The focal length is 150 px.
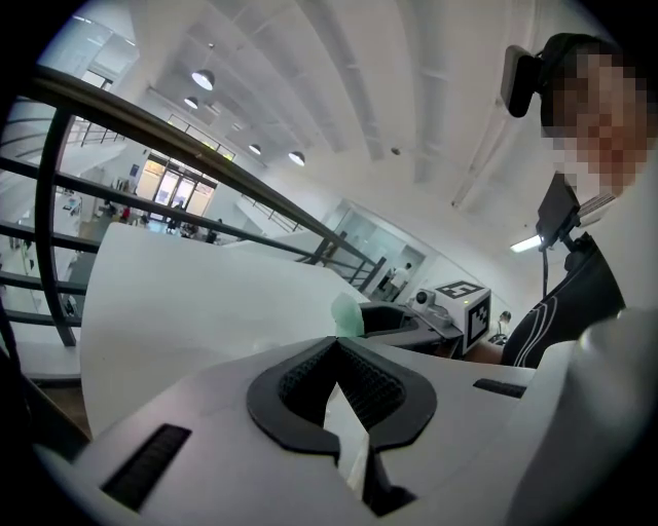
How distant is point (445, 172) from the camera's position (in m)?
2.945

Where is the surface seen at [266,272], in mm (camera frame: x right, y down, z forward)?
(-255, 46, 575)

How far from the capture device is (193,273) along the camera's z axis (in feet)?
0.967

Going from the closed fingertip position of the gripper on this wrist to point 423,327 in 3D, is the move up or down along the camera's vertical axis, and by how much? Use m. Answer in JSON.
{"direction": "down", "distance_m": 0.027}

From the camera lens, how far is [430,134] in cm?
228.4

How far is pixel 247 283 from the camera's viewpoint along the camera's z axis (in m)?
0.427

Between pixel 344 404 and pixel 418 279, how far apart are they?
592.7 cm

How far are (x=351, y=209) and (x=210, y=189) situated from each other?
6.614 metres

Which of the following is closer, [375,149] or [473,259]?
[473,259]

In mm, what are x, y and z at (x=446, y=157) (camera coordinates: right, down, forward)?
(2490, -2262, 2557)

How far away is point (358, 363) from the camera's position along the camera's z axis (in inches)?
3.23

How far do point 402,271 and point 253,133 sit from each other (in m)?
8.249

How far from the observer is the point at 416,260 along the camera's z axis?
546.4 centimetres

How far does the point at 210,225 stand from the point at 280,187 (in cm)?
661.1

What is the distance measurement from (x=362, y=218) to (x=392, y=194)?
76.19 inches

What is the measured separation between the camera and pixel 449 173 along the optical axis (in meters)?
2.871

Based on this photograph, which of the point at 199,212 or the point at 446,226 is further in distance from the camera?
the point at 199,212

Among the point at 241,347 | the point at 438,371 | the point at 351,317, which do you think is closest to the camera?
the point at 438,371

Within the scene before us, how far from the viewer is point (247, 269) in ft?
1.616

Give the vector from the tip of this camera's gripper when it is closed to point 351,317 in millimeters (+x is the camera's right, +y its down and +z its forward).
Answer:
(11, 5, 43)

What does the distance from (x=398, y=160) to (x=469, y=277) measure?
3.727 metres

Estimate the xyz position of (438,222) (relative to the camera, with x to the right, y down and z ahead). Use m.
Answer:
(2.829, -1.035, 3.620)

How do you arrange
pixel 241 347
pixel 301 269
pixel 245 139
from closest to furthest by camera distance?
pixel 241 347 < pixel 301 269 < pixel 245 139

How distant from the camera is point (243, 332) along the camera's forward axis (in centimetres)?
26.6

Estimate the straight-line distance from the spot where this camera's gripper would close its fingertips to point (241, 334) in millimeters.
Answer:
251

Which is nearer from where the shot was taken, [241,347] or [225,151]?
[241,347]

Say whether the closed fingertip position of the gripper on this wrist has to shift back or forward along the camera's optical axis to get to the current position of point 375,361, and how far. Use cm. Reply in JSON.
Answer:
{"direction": "back", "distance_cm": 3.5}
